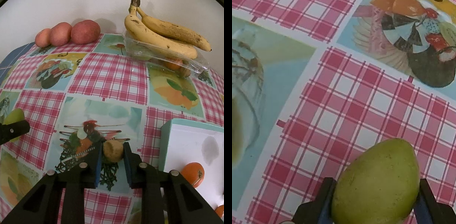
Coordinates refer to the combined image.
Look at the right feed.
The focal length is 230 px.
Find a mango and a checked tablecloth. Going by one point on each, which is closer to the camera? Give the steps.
Mango: at (376, 191), depth: about 9.3 cm
Checked tablecloth: at (331, 100), depth: about 13.9 cm
Comparison: 9.3 < 13.9
Closer to the camera: mango
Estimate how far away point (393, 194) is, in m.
0.094
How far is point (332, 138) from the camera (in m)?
0.134
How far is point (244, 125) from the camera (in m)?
0.121
